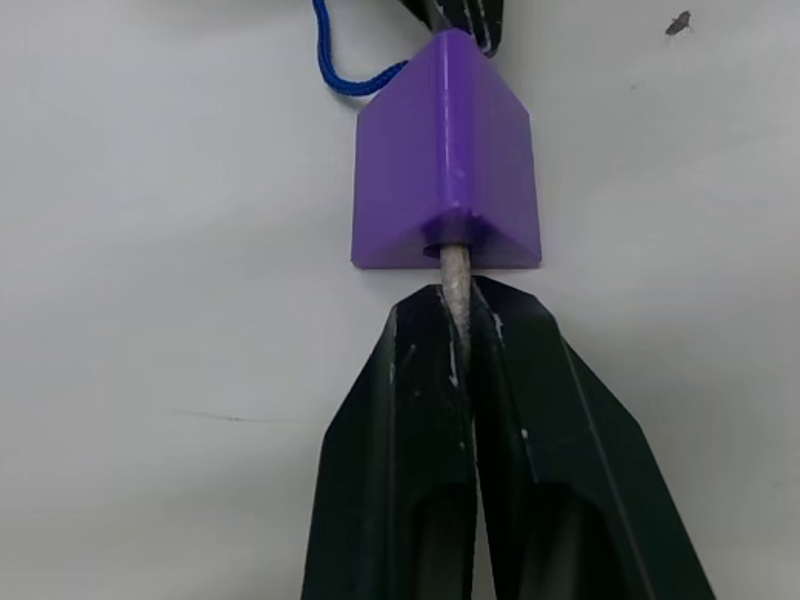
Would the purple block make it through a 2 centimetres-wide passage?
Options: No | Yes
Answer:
No
